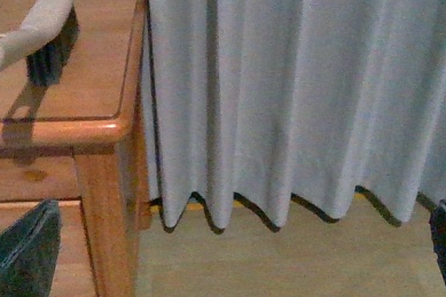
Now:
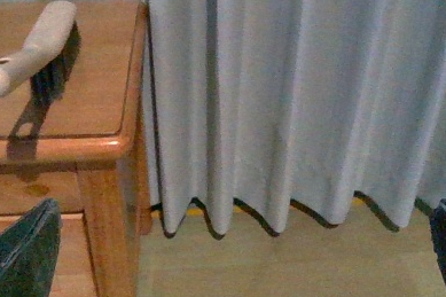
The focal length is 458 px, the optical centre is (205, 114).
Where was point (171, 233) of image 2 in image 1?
[170, 227]
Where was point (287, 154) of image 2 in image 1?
[287, 148]
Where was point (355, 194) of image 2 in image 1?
[357, 189]
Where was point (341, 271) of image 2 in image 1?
[341, 267]
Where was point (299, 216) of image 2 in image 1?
[300, 210]
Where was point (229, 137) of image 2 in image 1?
[229, 130]
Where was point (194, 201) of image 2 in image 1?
[194, 195]
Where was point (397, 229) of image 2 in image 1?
[399, 224]
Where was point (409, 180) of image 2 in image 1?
[411, 175]
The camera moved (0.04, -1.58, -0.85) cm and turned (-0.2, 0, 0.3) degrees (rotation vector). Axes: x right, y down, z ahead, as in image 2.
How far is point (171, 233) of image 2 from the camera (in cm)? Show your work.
In image 1: (170, 227)
Lens distortion: small
With the camera's turn undone = (170, 227) rotated by (0.2, 0, -0.3) degrees = (171, 225)
Shift in y = 225 - 233 = -8 px, too small to triangulate
Depth by eye ≈ 99.8 cm
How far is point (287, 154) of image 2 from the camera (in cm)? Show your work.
In image 1: (287, 148)
Lens distortion: small
With the camera's turn undone = (287, 148) rotated by (0.2, 0, -0.3) degrees = (287, 146)
Shift in y = 146 - 154 = -8 px, too small to triangulate
Depth by eye ≈ 87.7 cm
